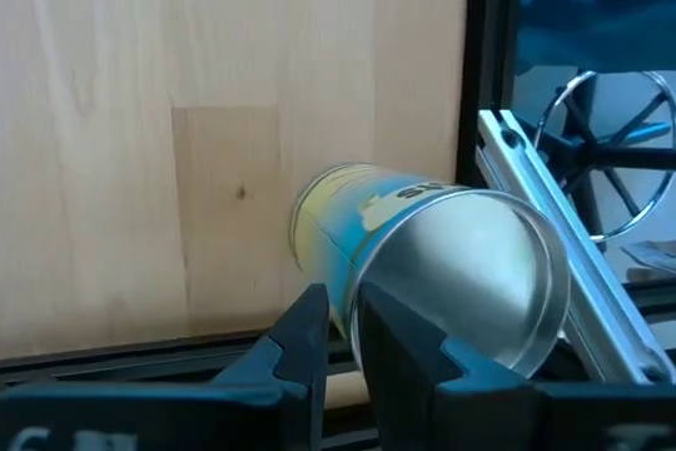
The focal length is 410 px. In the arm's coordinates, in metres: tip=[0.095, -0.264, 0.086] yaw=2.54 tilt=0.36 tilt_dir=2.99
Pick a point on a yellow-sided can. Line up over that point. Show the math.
Yellow-sided can: pixel (398, 219)
Going straight down, the gripper lands at: (258, 232)
Offset right in the picture ≈ 0.020 m
Offset up in the picture ≈ 0.020 m
Picture right, in the arm's axes = (cos(yaw), sin(yaw)) = (cos(2.54), sin(2.54)) = (-0.824, 0.566)
Picture up, in the arm's axes = (-sin(yaw), cos(yaw)) = (-0.566, -0.824)
Move = offset right · picture right + offset up · picture up = 0.020 · (-0.824, 0.566) + 0.020 · (-0.566, -0.824) = (-0.028, -0.005) m
New position = tip + move = (0.095, -0.264) + (-0.028, -0.005) = (0.067, -0.269) m
Length of the move = √((-0.028)² + (-0.005)²) = 0.028 m
Lined up before the move (within 0.02 m)? 0.028 ≥ 0.02, so no
